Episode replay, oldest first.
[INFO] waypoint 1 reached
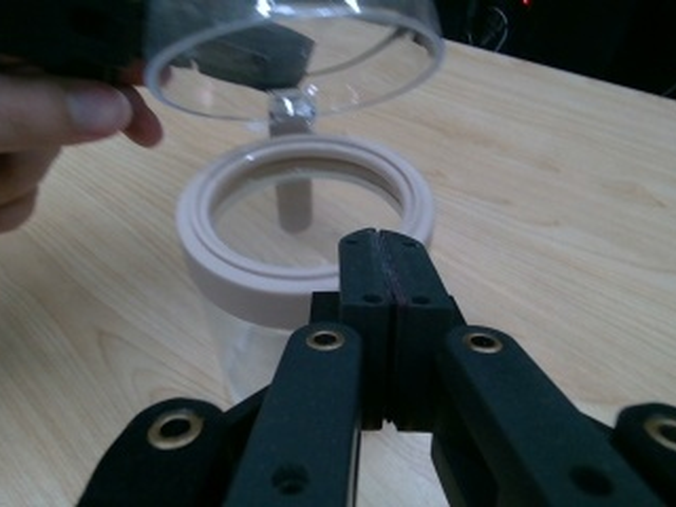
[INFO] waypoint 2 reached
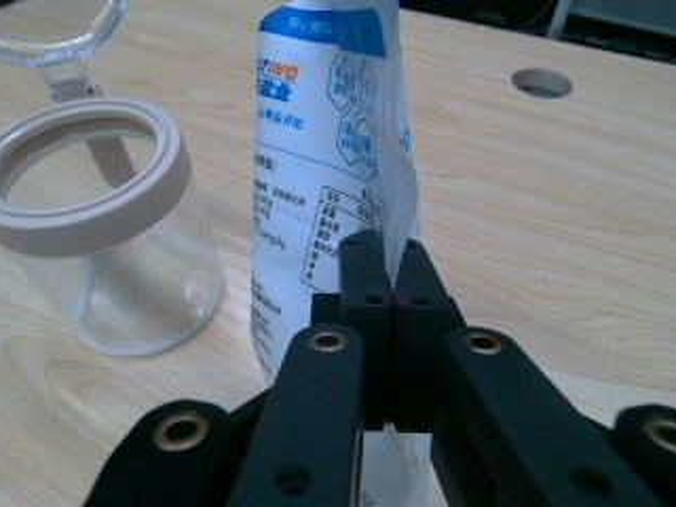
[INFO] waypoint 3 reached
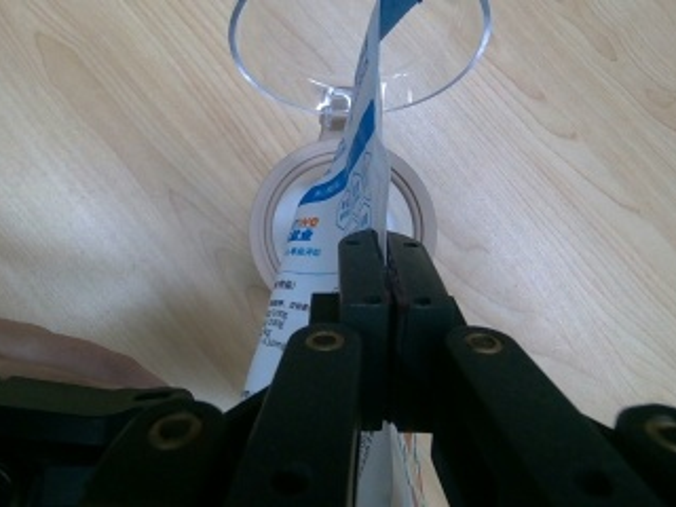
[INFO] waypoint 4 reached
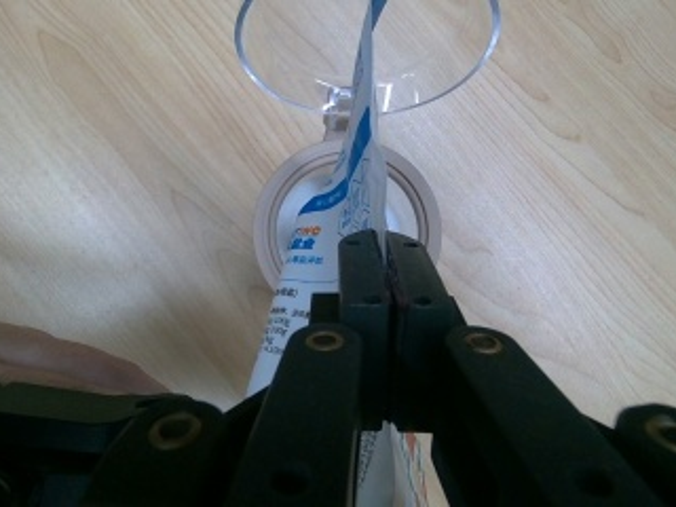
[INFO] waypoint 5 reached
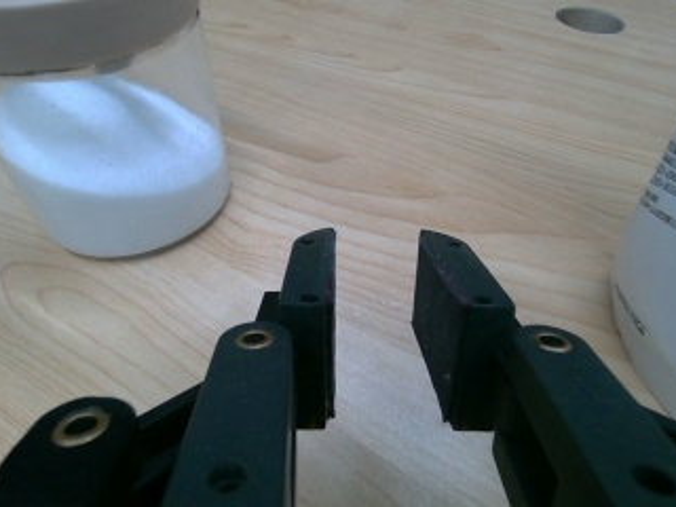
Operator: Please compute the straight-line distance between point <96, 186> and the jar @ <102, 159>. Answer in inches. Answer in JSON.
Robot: {"answer_in": 0.4}
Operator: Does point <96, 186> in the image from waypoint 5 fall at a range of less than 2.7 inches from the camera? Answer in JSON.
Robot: {"answer": false}
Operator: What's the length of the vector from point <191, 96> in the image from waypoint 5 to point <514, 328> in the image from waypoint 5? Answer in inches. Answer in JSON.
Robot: {"answer_in": 5.0}
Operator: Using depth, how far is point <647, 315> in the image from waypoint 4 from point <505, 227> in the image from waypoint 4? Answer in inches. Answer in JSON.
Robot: {"answer_in": 4.3}
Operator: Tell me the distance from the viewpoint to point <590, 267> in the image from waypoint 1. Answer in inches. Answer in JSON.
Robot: {"answer_in": 9.9}
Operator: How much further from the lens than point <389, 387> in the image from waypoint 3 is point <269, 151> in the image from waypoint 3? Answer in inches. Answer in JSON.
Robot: {"answer_in": 7.9}
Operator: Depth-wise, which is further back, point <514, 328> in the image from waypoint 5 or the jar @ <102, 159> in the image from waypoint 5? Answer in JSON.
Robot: {"answer": "jar @ <102, 159> in the image from waypoint 5"}
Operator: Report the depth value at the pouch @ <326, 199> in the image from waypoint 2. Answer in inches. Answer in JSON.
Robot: {"answer_in": 5.1}
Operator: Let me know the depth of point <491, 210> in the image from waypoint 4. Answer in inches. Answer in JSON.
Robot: {"answer_in": 11.5}
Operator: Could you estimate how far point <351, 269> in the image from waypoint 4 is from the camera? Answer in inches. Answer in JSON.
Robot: {"answer_in": 3.7}
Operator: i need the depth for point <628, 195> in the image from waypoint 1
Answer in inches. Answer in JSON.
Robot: {"answer_in": 11.8}
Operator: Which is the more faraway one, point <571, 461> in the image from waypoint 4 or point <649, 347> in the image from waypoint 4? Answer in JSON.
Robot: {"answer": "point <649, 347> in the image from waypoint 4"}
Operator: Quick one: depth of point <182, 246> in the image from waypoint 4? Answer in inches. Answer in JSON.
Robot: {"answer_in": 11.0}
